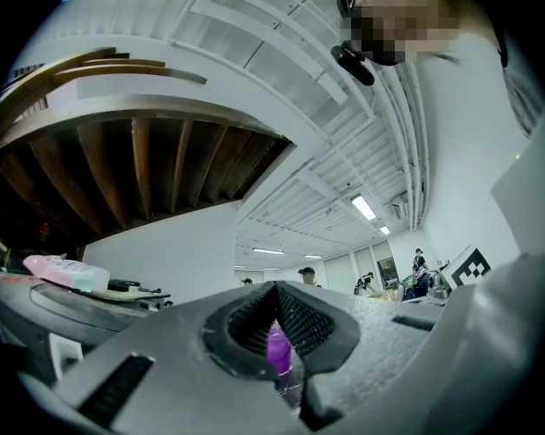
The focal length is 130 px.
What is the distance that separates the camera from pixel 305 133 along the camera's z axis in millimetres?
1102

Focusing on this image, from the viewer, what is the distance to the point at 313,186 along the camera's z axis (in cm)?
183.4

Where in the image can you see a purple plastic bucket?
[278, 347]

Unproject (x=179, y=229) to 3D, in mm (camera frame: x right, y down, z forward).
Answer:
(-1125, 150, 1403)

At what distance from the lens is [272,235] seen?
150.87 inches

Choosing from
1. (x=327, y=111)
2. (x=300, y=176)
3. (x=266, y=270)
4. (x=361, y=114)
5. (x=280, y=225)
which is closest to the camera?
(x=361, y=114)

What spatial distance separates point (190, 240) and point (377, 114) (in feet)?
8.888

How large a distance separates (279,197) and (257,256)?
12.637 ft

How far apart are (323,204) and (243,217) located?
5.406ft

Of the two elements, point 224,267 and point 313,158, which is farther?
point 224,267

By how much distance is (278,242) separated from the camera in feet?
14.534

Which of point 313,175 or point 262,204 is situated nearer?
point 313,175

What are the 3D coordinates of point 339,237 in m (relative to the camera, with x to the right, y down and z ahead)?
(2.463, 0.745, 4.539)

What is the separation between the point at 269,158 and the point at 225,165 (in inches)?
22.84

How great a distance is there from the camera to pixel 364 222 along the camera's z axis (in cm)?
315.8

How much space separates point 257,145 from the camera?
1.217m

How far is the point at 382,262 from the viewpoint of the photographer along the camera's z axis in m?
4.402

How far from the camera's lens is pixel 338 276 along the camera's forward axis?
5479 millimetres
